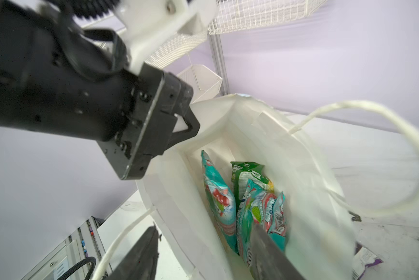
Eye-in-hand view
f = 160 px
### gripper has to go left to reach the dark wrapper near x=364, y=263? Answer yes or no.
No

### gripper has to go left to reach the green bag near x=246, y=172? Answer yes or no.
No

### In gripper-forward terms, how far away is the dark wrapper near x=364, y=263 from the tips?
Around 9.6 centimeters

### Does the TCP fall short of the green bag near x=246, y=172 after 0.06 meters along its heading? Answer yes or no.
Yes

